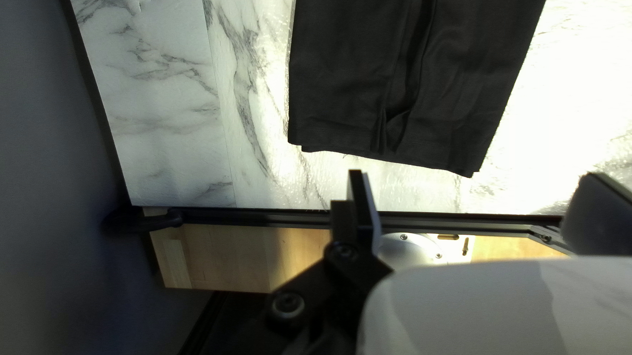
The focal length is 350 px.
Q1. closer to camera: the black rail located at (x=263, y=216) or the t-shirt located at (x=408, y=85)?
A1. The t-shirt, it seems.

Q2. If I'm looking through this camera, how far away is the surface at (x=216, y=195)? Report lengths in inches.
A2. Roughly 19.7 inches from the viewpoint.

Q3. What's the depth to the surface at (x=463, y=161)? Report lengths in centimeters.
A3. Its depth is about 41.8 centimeters.

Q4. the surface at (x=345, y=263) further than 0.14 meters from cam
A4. no

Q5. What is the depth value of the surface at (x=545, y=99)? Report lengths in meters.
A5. Maybe 0.391 meters.

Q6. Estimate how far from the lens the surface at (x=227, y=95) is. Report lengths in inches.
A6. Depth: 17.1 inches.

